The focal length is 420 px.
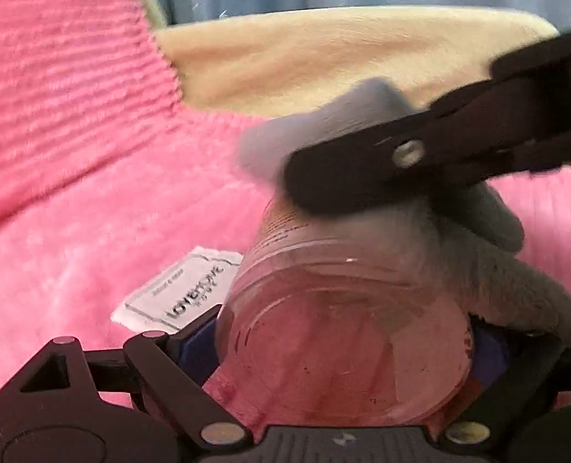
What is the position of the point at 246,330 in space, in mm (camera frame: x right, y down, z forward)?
(-12, 29, 118)

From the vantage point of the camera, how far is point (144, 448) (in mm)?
58

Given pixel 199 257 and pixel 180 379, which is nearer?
pixel 180 379

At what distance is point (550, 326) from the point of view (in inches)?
3.41

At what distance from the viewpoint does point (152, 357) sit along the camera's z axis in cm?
9.1

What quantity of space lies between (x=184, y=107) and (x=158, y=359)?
55.7 centimetres

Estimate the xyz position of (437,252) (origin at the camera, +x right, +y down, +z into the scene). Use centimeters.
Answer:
(4.0, 0.6, 10.5)

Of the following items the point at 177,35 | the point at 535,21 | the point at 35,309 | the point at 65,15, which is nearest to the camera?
the point at 35,309

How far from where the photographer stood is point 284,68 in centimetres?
50.0

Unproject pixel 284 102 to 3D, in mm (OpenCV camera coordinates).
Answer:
(-5, -170, 532)

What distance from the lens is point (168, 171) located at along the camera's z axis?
41.3cm

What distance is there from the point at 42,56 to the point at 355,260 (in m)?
0.46

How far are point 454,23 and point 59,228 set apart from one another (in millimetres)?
439

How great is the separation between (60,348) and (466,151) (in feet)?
0.36

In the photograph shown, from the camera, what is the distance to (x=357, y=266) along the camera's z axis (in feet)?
0.34

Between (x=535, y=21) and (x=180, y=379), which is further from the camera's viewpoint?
(x=535, y=21)

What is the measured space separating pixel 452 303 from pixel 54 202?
38.8 cm

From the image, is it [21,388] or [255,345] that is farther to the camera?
[255,345]

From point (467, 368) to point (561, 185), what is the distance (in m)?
0.32

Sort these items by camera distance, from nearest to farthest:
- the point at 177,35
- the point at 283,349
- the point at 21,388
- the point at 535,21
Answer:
the point at 21,388 < the point at 283,349 < the point at 535,21 < the point at 177,35

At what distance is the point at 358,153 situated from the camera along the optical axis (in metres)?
0.10

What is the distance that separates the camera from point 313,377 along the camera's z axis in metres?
0.12

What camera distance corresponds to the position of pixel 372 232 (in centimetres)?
10.5
